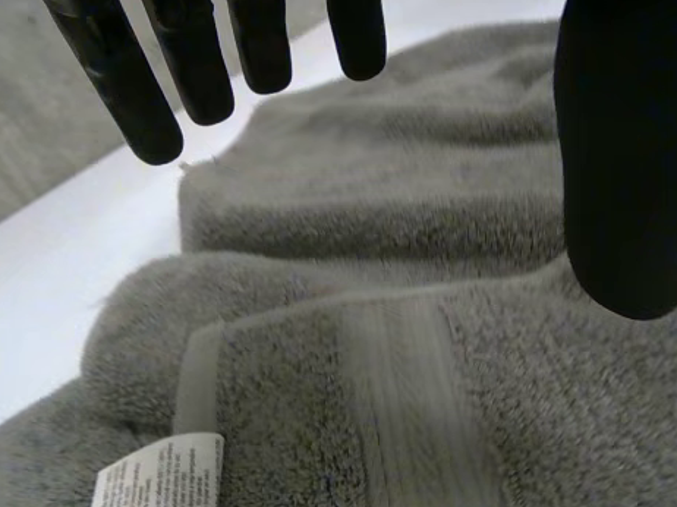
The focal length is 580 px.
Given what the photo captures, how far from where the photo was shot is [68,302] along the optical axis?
14.20 inches

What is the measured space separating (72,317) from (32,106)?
35.0cm

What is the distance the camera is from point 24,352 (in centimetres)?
32.8

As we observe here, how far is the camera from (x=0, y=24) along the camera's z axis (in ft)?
1.84

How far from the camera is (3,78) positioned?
570 millimetres

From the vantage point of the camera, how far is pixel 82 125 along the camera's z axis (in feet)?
2.07

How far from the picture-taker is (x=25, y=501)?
225mm

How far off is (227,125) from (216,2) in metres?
0.26

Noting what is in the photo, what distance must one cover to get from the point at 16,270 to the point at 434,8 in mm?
516

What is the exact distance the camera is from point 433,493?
17.1 centimetres

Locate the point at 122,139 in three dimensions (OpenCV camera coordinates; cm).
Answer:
(-24.8, -13.1, 66.4)

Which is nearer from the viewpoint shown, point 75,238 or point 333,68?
point 75,238

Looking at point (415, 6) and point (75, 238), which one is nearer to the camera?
point (75, 238)

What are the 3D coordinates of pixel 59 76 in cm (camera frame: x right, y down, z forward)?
(-29.3, -18.6, 60.6)

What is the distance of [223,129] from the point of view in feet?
1.82

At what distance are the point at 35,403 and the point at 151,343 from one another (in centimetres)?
7.8
